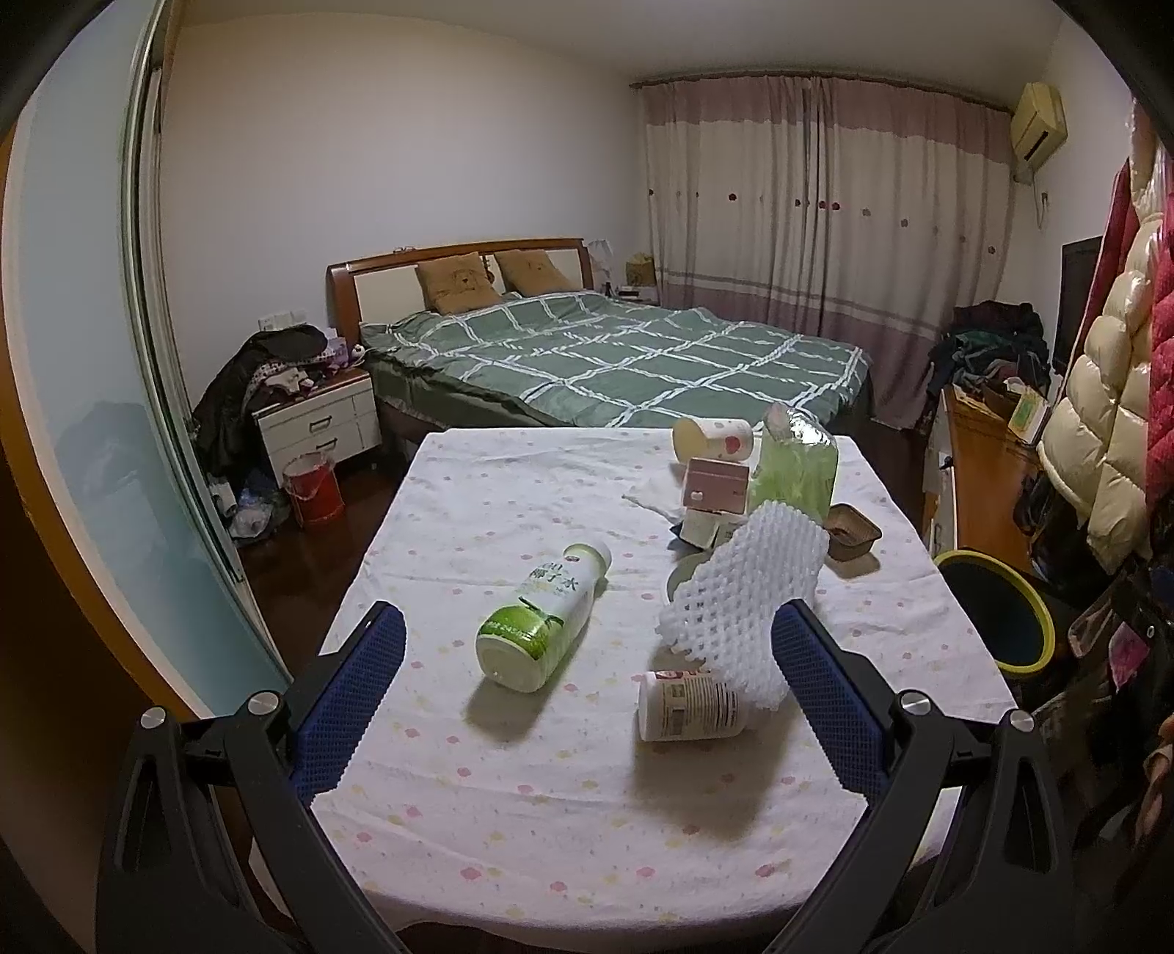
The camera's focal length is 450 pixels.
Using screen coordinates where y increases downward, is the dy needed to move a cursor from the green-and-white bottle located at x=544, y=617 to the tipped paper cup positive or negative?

negative

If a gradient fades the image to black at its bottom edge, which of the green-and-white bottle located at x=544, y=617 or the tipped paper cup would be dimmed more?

the green-and-white bottle

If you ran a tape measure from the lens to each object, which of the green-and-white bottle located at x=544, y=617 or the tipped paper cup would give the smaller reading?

the green-and-white bottle

